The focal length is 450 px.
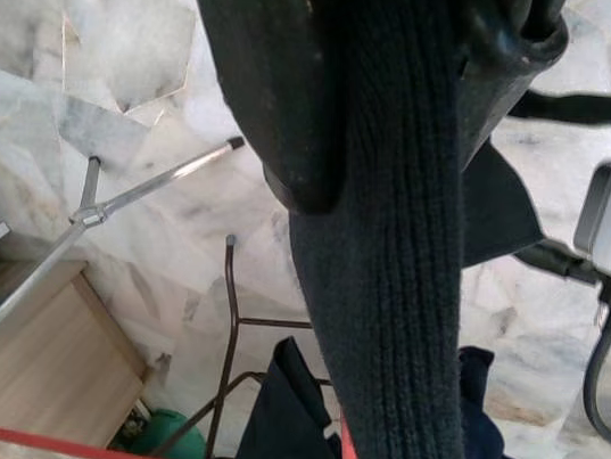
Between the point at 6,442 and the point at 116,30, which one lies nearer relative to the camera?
the point at 6,442

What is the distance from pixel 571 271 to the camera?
243mm

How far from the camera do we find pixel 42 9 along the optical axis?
1.05 m

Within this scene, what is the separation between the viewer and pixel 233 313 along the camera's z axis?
122.6 centimetres

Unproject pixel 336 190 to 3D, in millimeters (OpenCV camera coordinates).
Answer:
(5, -6, 69)

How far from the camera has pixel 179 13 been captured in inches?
37.76

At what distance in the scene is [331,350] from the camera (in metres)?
0.07

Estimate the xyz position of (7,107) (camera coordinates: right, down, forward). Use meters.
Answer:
(-0.788, -0.321, 1.244)

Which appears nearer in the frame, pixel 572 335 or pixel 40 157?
pixel 572 335

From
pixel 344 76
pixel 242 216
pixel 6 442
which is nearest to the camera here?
pixel 344 76

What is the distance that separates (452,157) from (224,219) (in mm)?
1201

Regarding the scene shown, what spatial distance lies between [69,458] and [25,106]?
36.82 inches

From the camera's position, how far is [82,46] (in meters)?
1.07

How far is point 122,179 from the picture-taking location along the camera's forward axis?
1.26m

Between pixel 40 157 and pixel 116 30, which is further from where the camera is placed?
pixel 40 157

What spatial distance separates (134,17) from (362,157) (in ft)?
3.58

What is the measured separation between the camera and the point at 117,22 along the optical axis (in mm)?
1009

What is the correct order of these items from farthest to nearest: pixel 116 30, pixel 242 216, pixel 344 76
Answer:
pixel 242 216
pixel 116 30
pixel 344 76

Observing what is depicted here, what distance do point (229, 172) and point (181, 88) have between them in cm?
22.0

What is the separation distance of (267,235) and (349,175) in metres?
1.17

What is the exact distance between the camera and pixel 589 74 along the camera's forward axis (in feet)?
2.62

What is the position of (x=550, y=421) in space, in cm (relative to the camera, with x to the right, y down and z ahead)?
(72.4, 56.9, 128.2)

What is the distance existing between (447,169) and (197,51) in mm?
1035
